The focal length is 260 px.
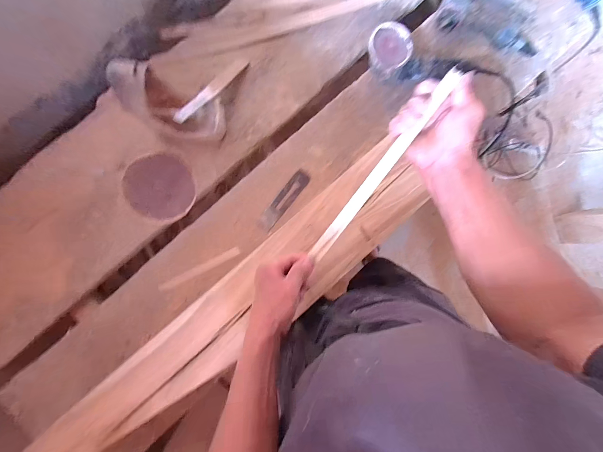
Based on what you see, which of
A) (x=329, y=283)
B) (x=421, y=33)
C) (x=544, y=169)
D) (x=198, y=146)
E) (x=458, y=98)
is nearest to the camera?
(x=458, y=98)

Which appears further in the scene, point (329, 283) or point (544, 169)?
point (544, 169)

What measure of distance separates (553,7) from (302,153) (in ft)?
2.60

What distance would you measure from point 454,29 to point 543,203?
52.62 inches

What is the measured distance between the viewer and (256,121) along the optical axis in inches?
25.33

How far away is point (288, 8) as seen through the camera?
65.4 centimetres

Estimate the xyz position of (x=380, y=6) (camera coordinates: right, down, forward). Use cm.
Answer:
(20.4, -56.8, 66.8)

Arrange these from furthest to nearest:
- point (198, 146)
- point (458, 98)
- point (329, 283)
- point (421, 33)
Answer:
point (421, 33) → point (198, 146) → point (329, 283) → point (458, 98)

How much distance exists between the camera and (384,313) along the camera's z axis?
36.2 centimetres

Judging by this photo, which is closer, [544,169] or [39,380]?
[39,380]

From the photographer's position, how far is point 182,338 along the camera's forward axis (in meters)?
0.49

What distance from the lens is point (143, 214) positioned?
24.74 inches

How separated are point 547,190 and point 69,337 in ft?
7.12

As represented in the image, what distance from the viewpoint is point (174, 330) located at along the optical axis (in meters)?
0.48

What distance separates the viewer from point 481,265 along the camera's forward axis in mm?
312

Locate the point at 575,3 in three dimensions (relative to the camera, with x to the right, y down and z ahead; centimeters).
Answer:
(72.4, -58.8, 68.4)

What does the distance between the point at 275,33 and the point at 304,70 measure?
0.400ft

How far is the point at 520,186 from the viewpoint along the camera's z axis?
138.5 cm

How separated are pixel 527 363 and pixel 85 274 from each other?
3.012ft

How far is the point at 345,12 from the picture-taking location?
667mm

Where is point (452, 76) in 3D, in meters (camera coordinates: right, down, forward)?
(0.205, -0.203, 0.351)

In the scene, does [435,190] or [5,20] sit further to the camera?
[5,20]

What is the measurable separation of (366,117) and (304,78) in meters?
0.18
